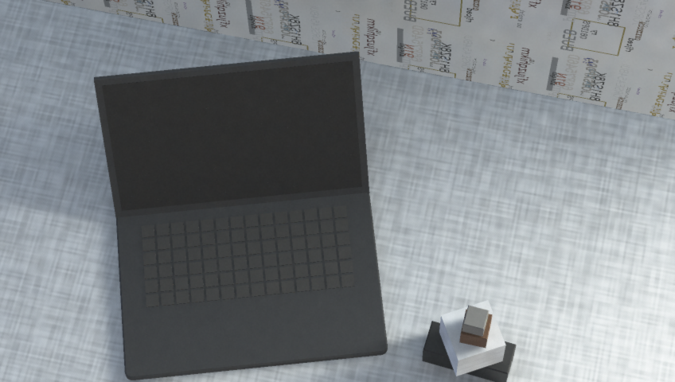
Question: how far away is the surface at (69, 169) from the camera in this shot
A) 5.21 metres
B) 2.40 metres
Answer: B)

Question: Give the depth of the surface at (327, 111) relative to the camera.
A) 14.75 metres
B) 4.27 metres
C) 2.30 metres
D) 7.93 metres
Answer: C)

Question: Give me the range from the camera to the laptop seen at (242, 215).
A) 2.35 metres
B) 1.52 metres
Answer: A)

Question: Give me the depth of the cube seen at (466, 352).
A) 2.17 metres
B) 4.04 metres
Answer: A)

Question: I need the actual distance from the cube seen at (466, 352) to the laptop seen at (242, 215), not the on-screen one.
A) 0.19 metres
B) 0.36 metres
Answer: B)

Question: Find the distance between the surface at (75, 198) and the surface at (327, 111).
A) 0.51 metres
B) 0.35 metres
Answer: B)

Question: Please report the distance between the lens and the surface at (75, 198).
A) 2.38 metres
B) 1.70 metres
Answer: A)

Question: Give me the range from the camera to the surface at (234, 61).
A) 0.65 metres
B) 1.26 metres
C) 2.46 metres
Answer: C)

